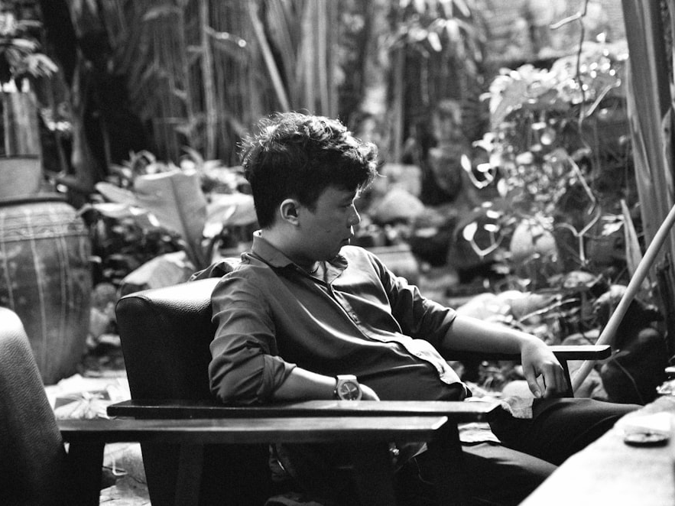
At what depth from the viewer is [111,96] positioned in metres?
7.44

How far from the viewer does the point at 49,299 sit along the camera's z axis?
15.5 feet

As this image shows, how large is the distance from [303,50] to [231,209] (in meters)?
2.62

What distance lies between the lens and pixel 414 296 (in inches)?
85.7

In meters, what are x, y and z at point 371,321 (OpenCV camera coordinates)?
(0.08, 0.16, 1.98)

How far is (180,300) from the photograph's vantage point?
185 cm

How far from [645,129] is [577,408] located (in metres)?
1.47

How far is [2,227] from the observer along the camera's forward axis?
4.56 m

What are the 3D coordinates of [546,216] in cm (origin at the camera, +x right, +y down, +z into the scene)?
(105, -18, 419)

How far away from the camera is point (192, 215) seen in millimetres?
4767

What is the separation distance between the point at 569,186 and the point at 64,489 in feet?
10.2

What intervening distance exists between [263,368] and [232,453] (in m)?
0.30

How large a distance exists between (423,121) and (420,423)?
7623 mm

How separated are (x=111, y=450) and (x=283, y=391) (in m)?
1.90

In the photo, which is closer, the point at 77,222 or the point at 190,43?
the point at 77,222

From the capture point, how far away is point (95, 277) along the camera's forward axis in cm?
693

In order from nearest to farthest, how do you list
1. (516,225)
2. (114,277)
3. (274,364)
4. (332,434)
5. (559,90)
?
(332,434) → (274,364) → (559,90) → (516,225) → (114,277)

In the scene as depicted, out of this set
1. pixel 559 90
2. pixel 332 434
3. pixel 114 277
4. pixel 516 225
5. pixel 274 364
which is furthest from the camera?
pixel 114 277

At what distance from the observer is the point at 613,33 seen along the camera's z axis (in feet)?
23.6

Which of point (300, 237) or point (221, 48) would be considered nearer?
point (300, 237)

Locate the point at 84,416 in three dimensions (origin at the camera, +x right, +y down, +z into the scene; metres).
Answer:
(-0.93, 0.60, 3.07)

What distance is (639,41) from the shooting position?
2.94m

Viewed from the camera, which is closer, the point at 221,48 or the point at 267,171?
the point at 267,171
